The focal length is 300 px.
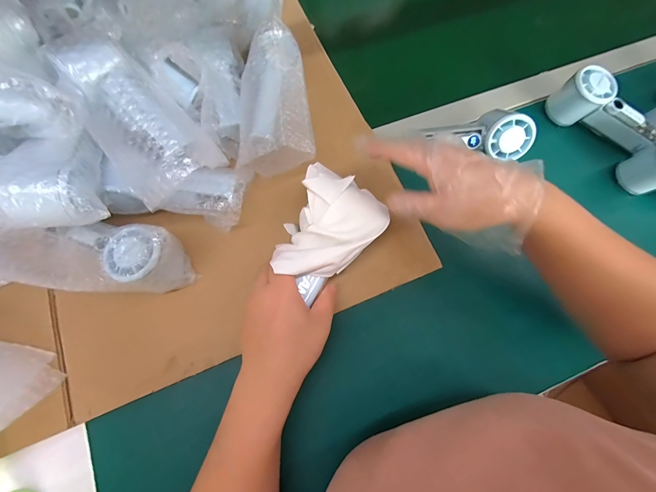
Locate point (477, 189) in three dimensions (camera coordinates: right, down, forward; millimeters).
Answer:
(124, -47, 249)

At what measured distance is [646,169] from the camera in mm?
382

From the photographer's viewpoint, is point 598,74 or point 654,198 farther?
point 654,198

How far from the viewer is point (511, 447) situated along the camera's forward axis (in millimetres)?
210

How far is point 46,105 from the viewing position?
0.939 feet

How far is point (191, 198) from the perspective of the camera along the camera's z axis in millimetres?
333

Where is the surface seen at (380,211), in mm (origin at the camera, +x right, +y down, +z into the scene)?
(57, -37, 325)

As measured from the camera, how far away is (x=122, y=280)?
289 mm

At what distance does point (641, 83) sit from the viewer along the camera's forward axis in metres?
0.493

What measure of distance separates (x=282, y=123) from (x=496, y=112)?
284mm

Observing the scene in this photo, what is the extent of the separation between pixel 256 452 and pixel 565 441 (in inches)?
8.84

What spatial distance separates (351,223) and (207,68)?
282 millimetres

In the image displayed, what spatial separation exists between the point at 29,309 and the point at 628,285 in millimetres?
600

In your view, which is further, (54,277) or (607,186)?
(607,186)

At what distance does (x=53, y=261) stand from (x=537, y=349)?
0.519m

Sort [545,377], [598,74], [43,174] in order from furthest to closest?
[598,74], [545,377], [43,174]

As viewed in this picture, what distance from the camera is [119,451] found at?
32.2 centimetres

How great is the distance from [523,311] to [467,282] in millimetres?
66

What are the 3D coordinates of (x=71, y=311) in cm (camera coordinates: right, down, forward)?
(-29.2, 7.5, 34.3)

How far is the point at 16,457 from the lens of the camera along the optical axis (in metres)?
0.302

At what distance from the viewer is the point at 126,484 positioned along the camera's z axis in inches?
12.45

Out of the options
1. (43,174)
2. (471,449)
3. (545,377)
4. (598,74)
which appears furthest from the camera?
(598,74)

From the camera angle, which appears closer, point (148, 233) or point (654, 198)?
point (148, 233)
